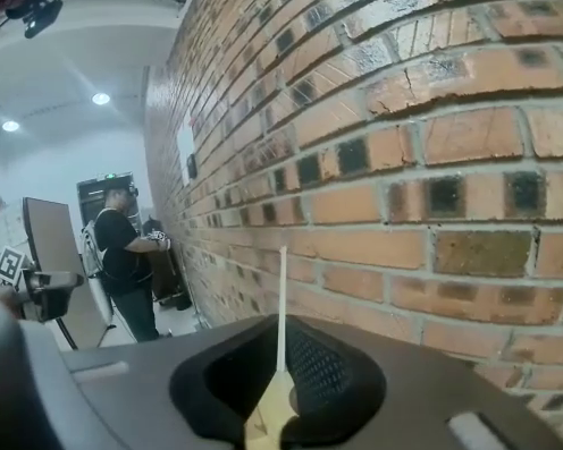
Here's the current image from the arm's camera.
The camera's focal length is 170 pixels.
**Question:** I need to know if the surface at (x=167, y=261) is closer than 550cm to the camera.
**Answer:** yes

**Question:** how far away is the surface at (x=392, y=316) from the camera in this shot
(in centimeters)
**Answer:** 20.1cm

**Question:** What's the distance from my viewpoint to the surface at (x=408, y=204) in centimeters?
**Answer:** 16.6cm

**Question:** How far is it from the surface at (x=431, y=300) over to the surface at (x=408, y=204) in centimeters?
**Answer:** 12.5cm

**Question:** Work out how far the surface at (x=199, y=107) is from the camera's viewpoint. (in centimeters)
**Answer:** 52.5cm

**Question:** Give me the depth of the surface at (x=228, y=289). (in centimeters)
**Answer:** 69.9cm

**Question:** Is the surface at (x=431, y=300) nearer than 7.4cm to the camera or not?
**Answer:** no

